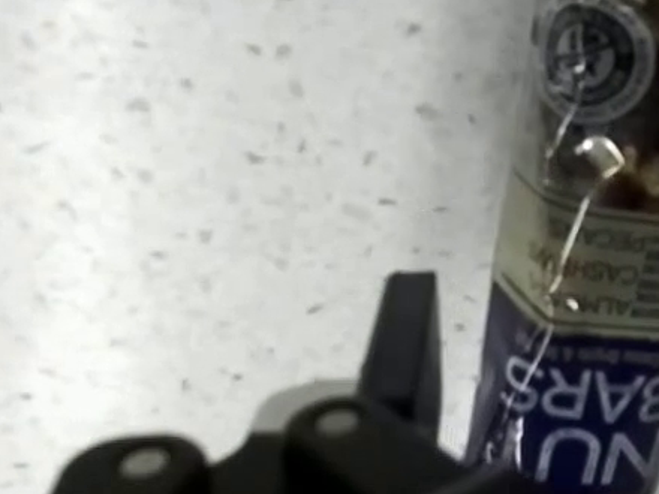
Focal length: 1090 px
> Quick one: the nut bar near <646, 153> nearer the lens than the spot at <141, 428>?
A: Yes B: No
A: Yes
> Depth check: which is nearer the camera, the spot at <429, 364> or the spot at <99, 110>?
A: the spot at <99, 110> B: the spot at <429, 364>
B: the spot at <429, 364>
> Tell me if the spot at <324, 352> is beyond 0.096 m from the camera.
A: No B: Yes
B: Yes
> distance from camera to the spot at <164, 207>?
A: 0.109 m B: 0.193 m C: 0.339 m
B: 0.193 m
> What is the Euclidean distance between the spot at <141, 99> and the nut bar near <646, 153>?
A: 0.022 m B: 0.081 m C: 0.155 m D: 0.042 m
B: 0.081 m
> How far does the spot at <342, 253> lie from the point of view of this shot?
A: 0.302 m B: 0.193 m C: 0.123 m D: 0.079 m
B: 0.193 m
